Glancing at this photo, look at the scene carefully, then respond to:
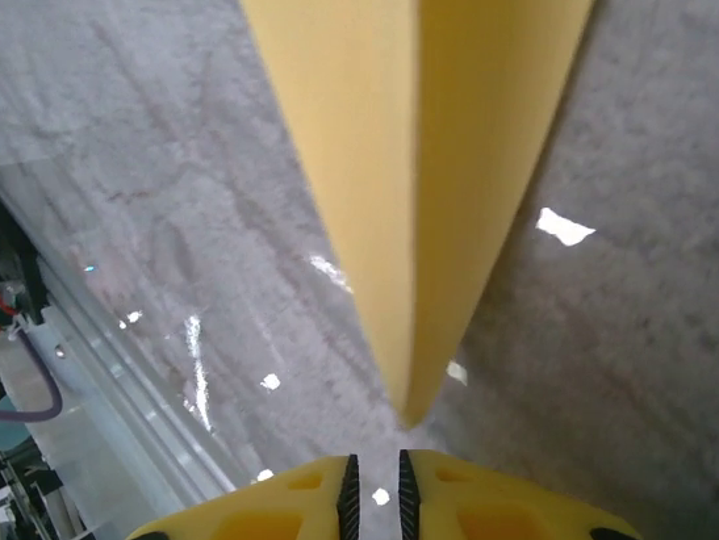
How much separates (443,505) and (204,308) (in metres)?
0.11

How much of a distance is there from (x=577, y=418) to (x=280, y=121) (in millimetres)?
75

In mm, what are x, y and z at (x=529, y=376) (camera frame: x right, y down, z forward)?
(26, 17, 78)

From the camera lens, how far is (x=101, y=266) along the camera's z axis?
0.22 meters

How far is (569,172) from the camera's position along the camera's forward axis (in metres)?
0.06

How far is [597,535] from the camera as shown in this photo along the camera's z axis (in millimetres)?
59

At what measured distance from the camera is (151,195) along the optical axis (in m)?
0.16

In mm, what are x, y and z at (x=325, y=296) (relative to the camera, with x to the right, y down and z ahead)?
(-7, 6, 110)

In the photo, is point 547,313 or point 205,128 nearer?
point 547,313

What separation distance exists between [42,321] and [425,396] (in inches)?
13.85

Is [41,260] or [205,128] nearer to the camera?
[205,128]

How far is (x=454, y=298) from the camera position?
7.0 cm

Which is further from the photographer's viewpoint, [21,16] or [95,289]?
[95,289]

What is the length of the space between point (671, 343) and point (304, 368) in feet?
0.28

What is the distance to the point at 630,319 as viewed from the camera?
64mm

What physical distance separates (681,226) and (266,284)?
0.09m

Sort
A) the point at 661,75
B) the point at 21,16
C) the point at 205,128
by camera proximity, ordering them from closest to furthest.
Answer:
1. the point at 661,75
2. the point at 205,128
3. the point at 21,16

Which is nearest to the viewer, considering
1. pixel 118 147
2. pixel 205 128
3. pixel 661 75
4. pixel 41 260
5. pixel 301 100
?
pixel 661 75

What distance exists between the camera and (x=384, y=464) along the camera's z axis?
11.7 centimetres

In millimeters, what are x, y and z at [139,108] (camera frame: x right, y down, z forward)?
(-60, -44, 143)

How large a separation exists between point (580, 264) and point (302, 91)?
4.6cm

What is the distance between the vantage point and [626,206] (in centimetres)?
6.0

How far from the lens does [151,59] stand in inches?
5.09
